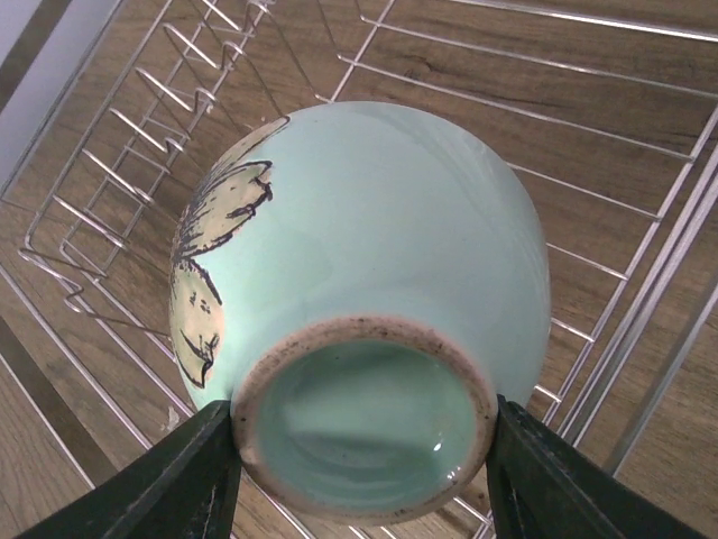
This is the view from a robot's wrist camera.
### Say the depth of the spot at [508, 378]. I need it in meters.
0.094 meters

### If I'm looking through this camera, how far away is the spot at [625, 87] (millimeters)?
234 millimeters

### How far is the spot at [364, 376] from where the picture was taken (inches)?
3.4 inches

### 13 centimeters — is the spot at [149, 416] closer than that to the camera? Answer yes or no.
no

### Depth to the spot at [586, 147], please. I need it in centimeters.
23.4 centimeters

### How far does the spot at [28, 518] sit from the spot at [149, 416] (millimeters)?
133 millimeters

